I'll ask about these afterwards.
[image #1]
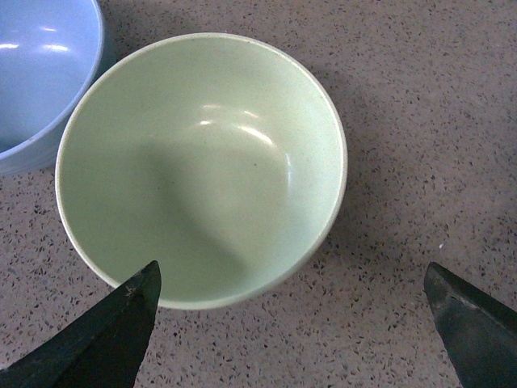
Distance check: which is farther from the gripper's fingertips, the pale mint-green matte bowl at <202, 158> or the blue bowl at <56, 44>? blue bowl
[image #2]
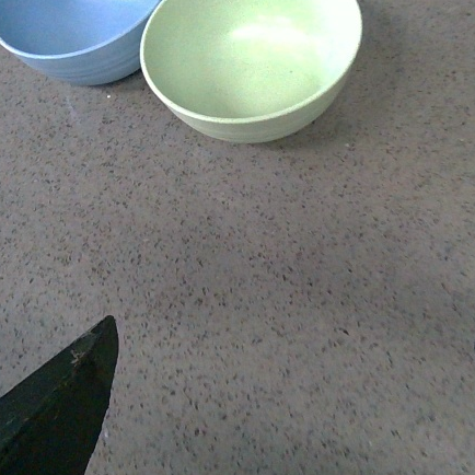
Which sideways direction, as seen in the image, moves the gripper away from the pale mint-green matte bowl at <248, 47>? right
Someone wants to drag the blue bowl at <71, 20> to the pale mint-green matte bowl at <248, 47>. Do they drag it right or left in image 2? right
